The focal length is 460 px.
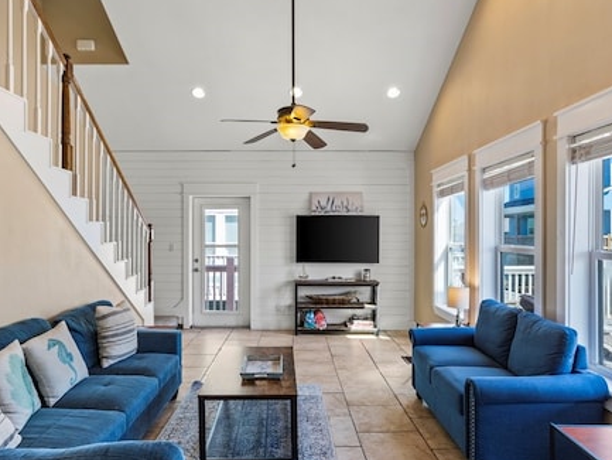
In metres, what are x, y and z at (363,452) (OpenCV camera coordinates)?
(0.38, 1.46, 2.98)

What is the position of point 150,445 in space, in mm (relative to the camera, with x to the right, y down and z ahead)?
(-422, 582, 1213)

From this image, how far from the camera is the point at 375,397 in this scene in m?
4.01

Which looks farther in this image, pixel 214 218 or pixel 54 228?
pixel 214 218

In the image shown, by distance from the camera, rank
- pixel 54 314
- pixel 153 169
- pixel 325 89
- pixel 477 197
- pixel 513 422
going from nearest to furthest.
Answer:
pixel 513 422, pixel 54 314, pixel 477 197, pixel 325 89, pixel 153 169

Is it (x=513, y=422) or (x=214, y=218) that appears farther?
(x=214, y=218)

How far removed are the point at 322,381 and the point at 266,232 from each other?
114 inches

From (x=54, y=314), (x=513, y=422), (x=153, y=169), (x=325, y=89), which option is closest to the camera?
(x=513, y=422)

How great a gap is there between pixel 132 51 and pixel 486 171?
4.07m

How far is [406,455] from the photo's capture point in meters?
2.96

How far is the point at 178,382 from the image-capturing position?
3.85 meters

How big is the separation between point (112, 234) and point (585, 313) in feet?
13.7

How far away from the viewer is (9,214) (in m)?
2.88

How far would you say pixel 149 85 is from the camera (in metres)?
5.61

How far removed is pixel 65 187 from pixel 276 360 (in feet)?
6.90

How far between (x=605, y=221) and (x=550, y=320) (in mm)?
788

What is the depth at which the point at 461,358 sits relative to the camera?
3.56m

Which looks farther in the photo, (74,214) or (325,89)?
(325,89)

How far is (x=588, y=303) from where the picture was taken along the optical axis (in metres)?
3.16

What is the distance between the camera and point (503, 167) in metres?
4.13

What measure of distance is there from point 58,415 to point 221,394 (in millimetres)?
886

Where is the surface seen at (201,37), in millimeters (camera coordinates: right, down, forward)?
(-1154, -2112, 5010)

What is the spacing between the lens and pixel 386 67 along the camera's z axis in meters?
5.39
